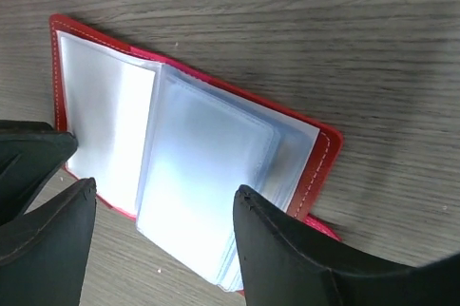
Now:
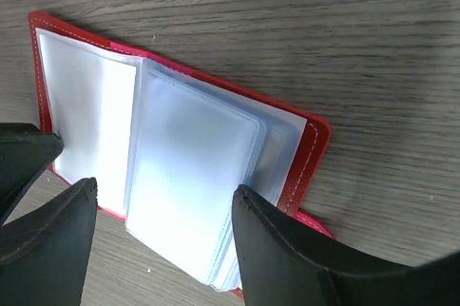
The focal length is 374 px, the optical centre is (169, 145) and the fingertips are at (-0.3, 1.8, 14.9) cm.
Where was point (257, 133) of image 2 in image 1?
[271, 140]
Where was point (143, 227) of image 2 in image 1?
[154, 227]
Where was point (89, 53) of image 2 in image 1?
[109, 57]
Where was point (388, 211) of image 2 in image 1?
[400, 219]
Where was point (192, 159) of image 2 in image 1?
[209, 163]
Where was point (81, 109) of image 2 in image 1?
[97, 110]
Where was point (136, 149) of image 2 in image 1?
[151, 151]
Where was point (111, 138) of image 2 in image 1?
[128, 140]
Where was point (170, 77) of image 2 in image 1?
[188, 83]
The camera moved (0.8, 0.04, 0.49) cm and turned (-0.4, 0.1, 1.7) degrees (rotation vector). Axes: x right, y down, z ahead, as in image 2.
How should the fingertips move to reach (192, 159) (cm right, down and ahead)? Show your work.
In image 1: (209, 163)
Lens distortion: small
Without the rotation = (209, 163) rotated by (0.4, -0.1, -1.7) degrees = (209, 159)
Parallax in x = 209 − 192 = 17 px
Pixels from centre = 209 − 169 = 40 px
Depth = (focal length × move right − pixels from centre × move ahead) / parallax = (374 × 0.8 − 40 × 0.49) / 17 = (299.2 − 19.6) / 17 = 279.6 / 17 = 16.4 cm
Right of the camera = (x − centre x) × depth / focal length = (192 − 169) × 16.4 / 374 = 1.0 cm
Down from the camera = (y − centre y) × depth / focal length = (159 − 145) × 16.4 / 374 = 0.6 cm
From the fingertips = (right, down, depth) − fingertips = (1.0, 0.6, 16.4) − (-0.3, 1.8, 14.9) = (1.3, -1.2, 1.5) cm
Between the fingers? no
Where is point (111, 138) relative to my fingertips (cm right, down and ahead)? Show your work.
In image 1: (128, 140)
Lens distortion: small
Without the rotation = (128, 140) rotated by (0.4, -0.1, -1.7) degrees = (127, 139)
Parallax in x = 127 − 111 = 16 px
Pixels from centre = 127 − 169 = -42 px
Depth = (focal length × move right − pixels from centre × move ahead) / parallax = (374 × 0.8 − (-42) × 0.49) / 16 = (299.2 − (-20.58)) / 16 = 319.78 / 16 = 20.0 cm
Right of the camera = (x − centre x) × depth / focal length = (111 − 169) × 20.0 / 374 = -3.1 cm
Down from the camera = (y − centre y) × depth / focal length = (138 − 145) × 20.0 / 374 = -0.4 cm
From the fingertips = (right, down, depth) − fingertips = (-3.1, -0.4, 20.0) − (-0.3, 1.8, 14.9) = (-2.8, -2.2, 5.1) cm
Between the fingers? no
